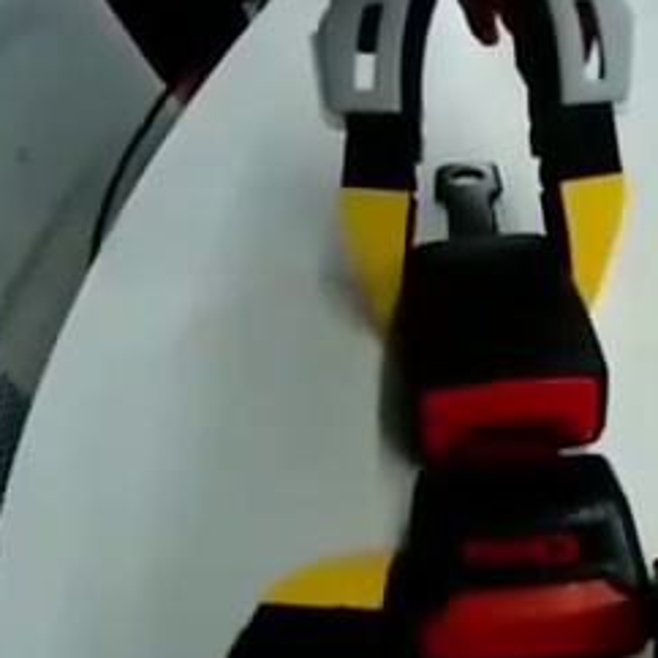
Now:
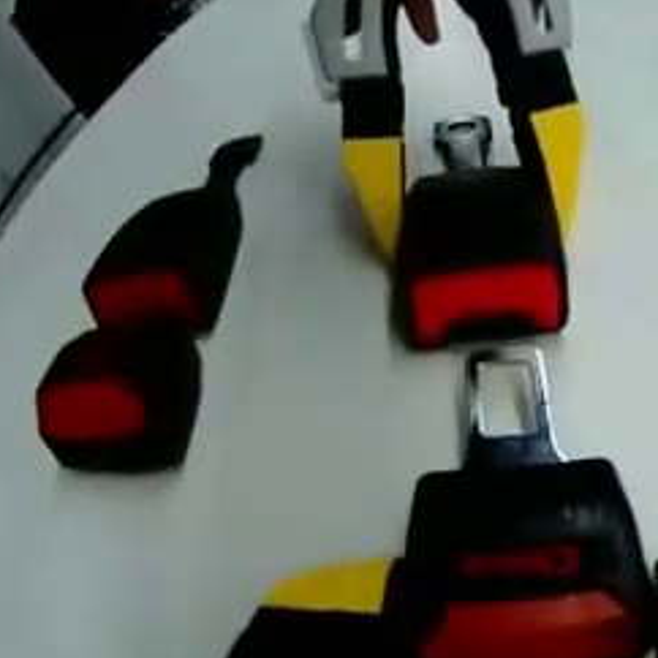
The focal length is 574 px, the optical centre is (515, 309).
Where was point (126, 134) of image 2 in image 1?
[255, 128]
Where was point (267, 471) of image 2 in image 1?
out of view
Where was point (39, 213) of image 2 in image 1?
[153, 225]
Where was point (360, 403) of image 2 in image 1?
out of view
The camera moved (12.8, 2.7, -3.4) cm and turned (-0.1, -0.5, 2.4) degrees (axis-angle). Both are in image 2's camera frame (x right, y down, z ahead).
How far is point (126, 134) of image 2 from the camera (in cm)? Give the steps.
Same point in image 1: (255, 128)
Lens distortion: too large to triangulate
Depth ~ 32.9 cm
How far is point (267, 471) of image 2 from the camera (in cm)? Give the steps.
Same point in image 1: out of view, so can't triangulate
Depth ~ 14.6 cm
